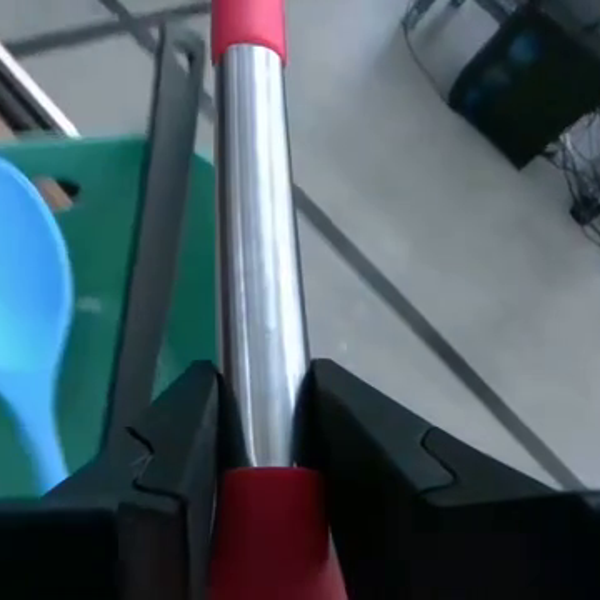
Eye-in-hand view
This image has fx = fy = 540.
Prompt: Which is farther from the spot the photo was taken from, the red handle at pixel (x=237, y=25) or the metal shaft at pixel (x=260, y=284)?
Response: The red handle is further away.

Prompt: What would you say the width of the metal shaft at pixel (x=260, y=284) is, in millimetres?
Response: Approximately 15 millimetres.

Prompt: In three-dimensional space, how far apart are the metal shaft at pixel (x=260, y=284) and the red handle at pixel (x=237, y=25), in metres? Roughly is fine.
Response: Close to 0.07 metres.

